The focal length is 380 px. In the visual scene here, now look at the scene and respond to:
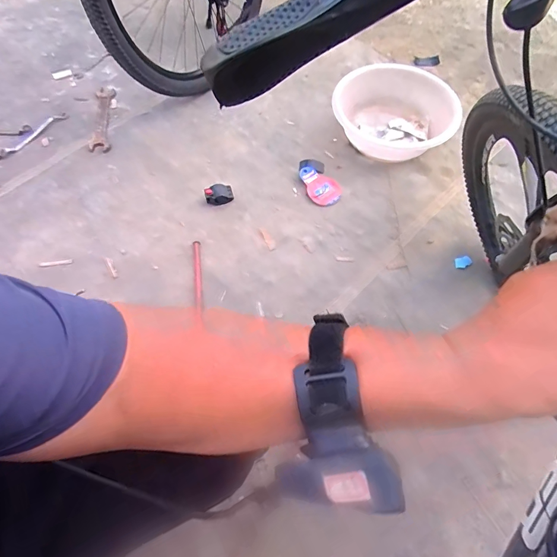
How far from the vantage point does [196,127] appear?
3.454 feet

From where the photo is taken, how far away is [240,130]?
106.1 cm

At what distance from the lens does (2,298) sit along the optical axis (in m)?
0.183

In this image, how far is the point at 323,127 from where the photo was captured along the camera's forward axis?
109.6 centimetres

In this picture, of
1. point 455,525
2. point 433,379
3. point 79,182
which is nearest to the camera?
point 433,379

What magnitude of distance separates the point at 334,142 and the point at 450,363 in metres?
0.980

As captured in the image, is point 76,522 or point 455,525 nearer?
point 76,522

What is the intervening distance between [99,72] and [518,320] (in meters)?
1.392

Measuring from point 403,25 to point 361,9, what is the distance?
131.7 centimetres

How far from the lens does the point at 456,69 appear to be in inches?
48.98

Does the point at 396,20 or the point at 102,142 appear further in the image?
the point at 396,20

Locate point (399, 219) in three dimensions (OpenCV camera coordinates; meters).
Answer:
(0.308, -0.151, 0.961)

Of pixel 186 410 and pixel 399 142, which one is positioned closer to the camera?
pixel 186 410

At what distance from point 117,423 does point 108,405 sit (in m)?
0.013

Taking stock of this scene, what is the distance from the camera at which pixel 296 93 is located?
1.112 m

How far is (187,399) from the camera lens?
8.77 inches

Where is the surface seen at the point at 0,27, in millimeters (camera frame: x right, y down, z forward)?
(-966, -873, 1309)

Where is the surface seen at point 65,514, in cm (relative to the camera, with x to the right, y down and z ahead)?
(-16.9, 18.7, 29.9)

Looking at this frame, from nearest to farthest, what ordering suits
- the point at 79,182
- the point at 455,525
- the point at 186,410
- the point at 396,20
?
the point at 186,410 < the point at 455,525 < the point at 79,182 < the point at 396,20

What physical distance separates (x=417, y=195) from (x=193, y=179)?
591 mm

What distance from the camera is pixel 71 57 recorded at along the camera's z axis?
1.258 metres

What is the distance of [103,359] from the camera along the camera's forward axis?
0.695 feet

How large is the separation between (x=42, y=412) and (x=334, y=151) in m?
1.033
